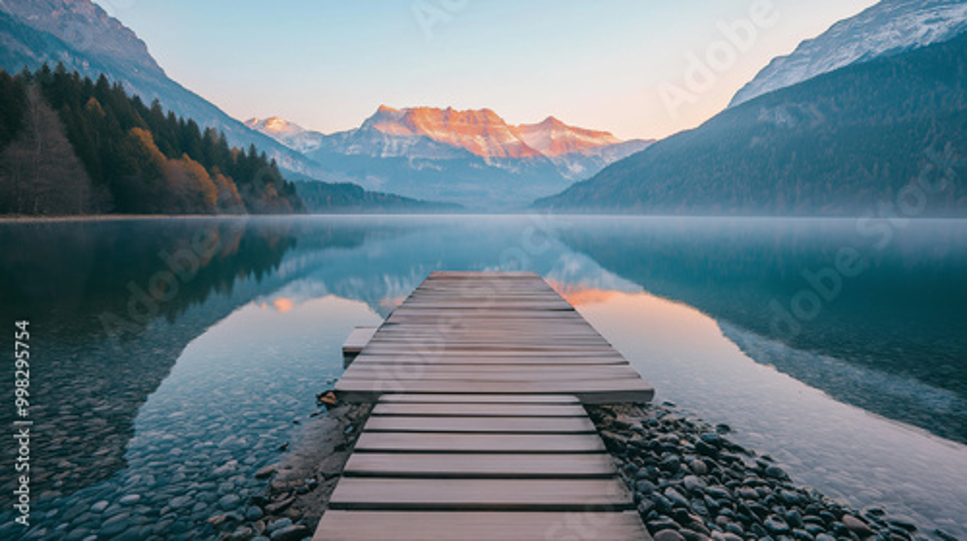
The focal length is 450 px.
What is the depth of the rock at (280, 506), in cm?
555.9
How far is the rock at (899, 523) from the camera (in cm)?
570.7
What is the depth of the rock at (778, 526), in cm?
538.3
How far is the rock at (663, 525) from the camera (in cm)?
520.7
